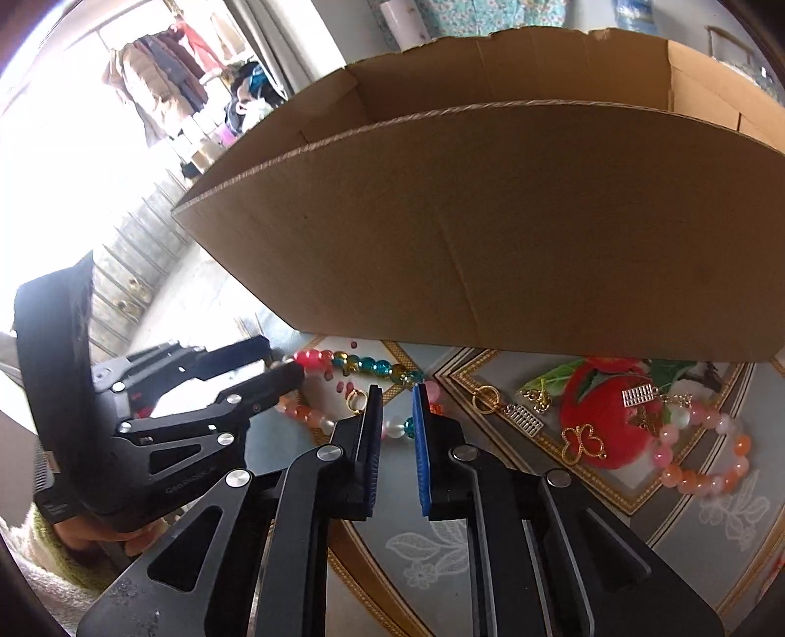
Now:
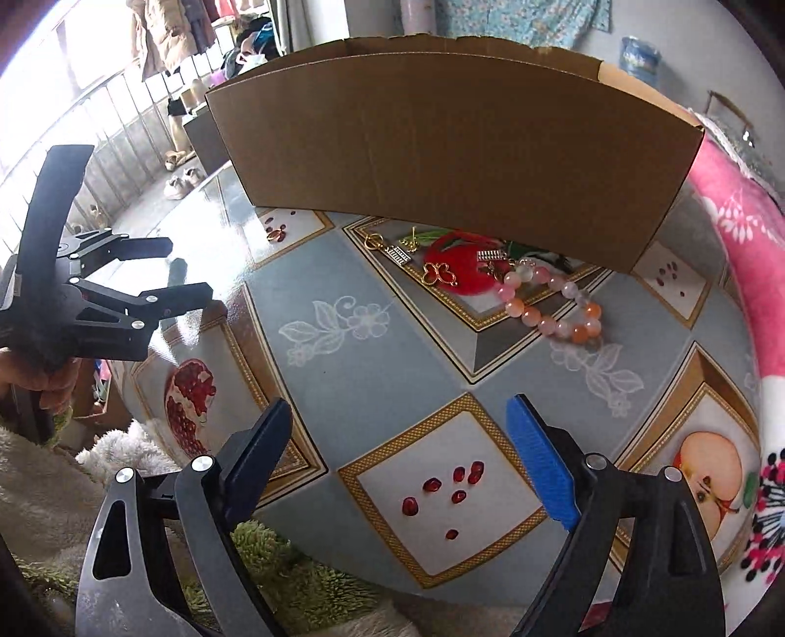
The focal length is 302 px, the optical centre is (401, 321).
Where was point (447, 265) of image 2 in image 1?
[591, 427]
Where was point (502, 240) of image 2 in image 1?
[647, 361]
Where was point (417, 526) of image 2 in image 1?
out of view
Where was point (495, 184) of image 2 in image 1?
[661, 315]
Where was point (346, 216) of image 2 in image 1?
[432, 350]
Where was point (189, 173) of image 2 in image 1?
hidden
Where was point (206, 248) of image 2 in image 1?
hidden
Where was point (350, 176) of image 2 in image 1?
[433, 313]
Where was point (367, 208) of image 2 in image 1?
[463, 342]
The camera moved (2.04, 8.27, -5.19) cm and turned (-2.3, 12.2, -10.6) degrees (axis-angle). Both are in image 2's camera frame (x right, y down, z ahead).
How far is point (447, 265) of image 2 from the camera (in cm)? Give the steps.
Same point in image 1: (591, 427)
Lens distortion: too large to triangulate
Estimated depth ≈ 16.8 cm
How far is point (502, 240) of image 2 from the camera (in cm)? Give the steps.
Same point in image 1: (647, 361)
Lens distortion: too large to triangulate
Estimated depth ≈ 17.7 cm
